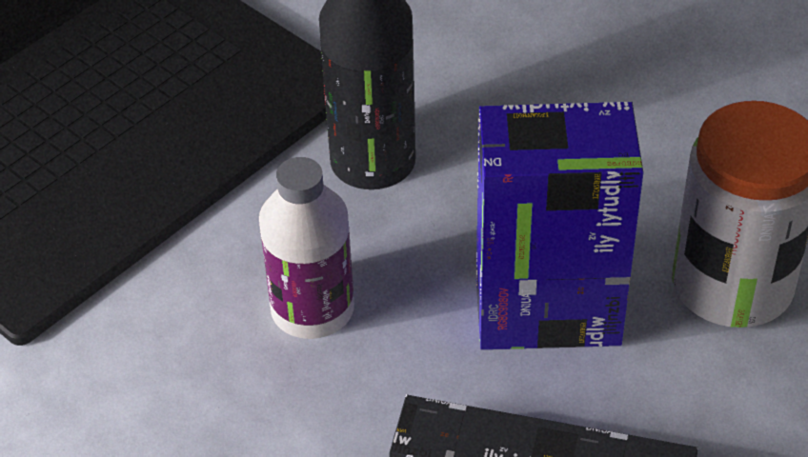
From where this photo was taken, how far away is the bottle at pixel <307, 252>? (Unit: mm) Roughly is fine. 1091 millimeters.
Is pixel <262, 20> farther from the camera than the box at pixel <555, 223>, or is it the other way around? Pixel <262, 20>.
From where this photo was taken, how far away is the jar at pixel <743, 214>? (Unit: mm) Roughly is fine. 1067 millimeters.
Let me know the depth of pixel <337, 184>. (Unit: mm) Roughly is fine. 1257 millimeters.
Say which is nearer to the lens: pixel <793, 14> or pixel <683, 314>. Pixel <683, 314>.
